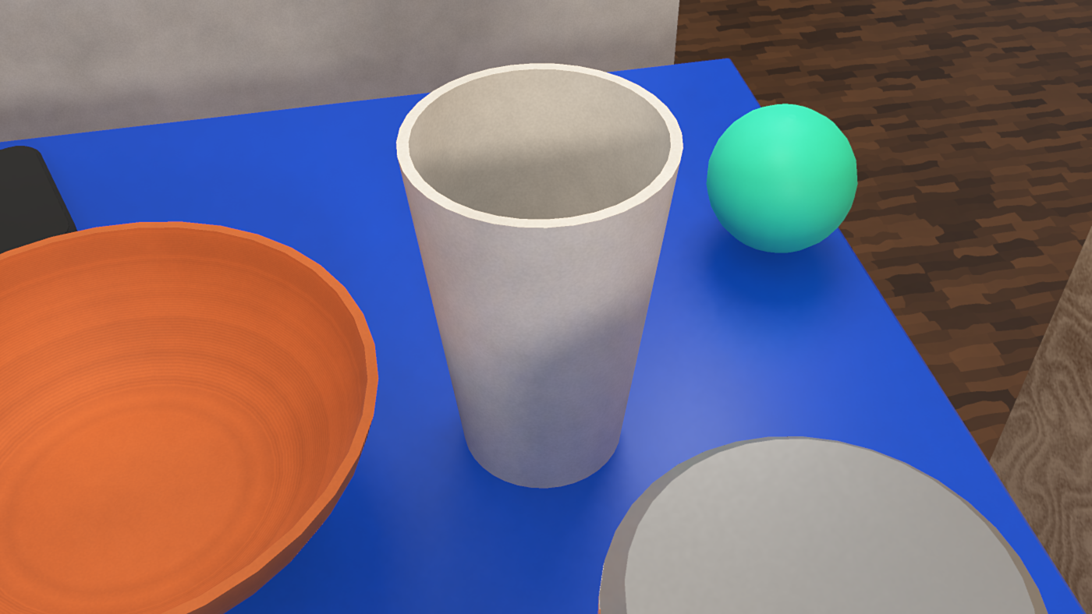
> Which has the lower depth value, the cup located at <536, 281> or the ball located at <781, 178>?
The cup.
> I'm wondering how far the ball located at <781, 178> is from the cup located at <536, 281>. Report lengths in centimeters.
Approximately 14.4 centimetres.
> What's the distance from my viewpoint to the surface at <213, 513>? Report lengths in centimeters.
Approximately 31.9 centimetres.
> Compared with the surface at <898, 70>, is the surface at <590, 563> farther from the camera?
No.
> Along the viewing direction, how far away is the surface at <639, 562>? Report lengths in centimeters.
Approximately 18.3 centimetres.
